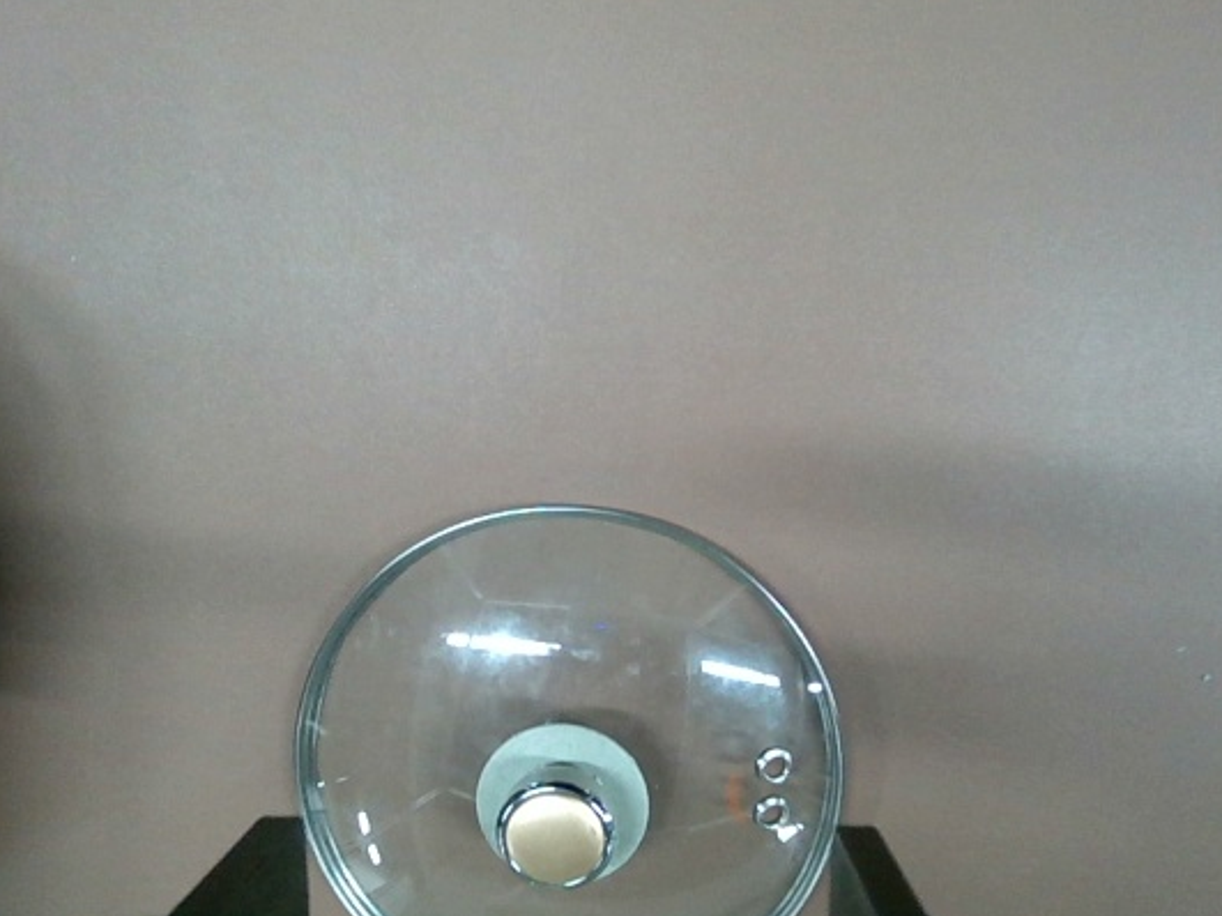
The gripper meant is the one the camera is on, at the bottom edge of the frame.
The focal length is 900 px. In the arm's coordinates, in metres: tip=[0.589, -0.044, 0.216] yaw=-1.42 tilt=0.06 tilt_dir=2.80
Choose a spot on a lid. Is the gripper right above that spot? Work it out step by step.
Lid: at (574, 643)
Going straight down, the gripper lands at: (617, 609)
Gap right in the image ≈ -0.019 m
Gap up in the image ≈ -0.014 m
Image right, in the arm's axes = (cos(yaw), sin(yaw)) = (cos(-1.42), sin(-1.42)) = (0.150, -0.989)
Image up, in the arm's axes = (-sin(yaw), cos(yaw)) = (0.989, 0.150)
Move = gap right × image right + gap up × image up = -0.019 × (0.150, -0.989) + (-0.014) × (0.989, 0.150) = (-0.017, 0.017) m
Target = tip + move = (0.589, -0.044) + (-0.017, 0.017) = (0.572, -0.027) m
Distance to move = √((-0.017)² + 0.017²) = 0.024 m
Lined up (within 0.02 m)? 0.024 ≥ 0.02, so no
